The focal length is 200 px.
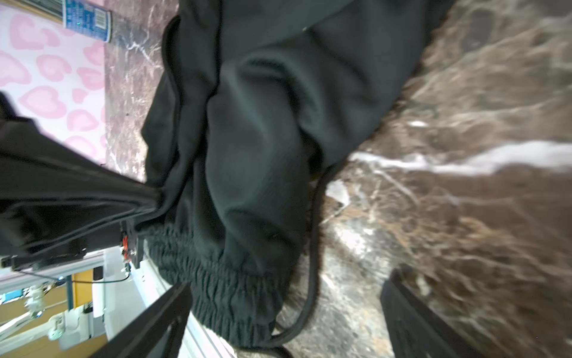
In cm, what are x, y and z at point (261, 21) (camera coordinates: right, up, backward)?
(-1.5, 10.0, -13.6)

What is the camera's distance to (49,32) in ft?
1.618

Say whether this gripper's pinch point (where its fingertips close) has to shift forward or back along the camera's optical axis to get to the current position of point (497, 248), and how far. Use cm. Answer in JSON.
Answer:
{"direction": "back", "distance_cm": 2.3}

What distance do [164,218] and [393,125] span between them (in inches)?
7.88

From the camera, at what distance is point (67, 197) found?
0.390 ft

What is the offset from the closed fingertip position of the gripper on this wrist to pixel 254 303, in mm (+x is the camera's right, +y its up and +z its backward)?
(-19, -21, -30)

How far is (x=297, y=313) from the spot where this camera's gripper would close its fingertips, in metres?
0.054

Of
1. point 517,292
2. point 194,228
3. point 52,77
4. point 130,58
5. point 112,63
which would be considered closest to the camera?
point 517,292

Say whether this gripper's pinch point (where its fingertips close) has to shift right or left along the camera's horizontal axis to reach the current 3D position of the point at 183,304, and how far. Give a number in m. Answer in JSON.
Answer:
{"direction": "left", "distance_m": 0.045}

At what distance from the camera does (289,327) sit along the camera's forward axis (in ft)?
0.462

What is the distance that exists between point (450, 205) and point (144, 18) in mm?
420

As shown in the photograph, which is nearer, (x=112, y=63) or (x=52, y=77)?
(x=112, y=63)

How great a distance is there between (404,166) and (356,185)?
23 mm

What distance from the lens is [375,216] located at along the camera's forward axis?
0.325 ft

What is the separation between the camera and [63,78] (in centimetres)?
53.4

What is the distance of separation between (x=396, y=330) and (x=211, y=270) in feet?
0.372

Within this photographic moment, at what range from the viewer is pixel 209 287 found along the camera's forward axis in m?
0.140

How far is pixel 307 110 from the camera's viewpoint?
0.087m

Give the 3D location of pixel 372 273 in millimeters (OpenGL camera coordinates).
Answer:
(45, -44, -101)

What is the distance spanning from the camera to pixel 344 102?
3.45 inches

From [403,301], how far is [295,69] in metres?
0.098

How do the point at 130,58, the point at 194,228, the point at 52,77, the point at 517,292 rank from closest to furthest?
1. the point at 517,292
2. the point at 194,228
3. the point at 130,58
4. the point at 52,77

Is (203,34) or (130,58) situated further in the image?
(130,58)

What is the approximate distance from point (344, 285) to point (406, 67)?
0.103 m

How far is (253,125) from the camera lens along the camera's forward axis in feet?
0.323

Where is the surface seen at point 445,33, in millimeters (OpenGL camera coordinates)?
(64, 53, -78)

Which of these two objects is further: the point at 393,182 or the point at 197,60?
the point at 197,60
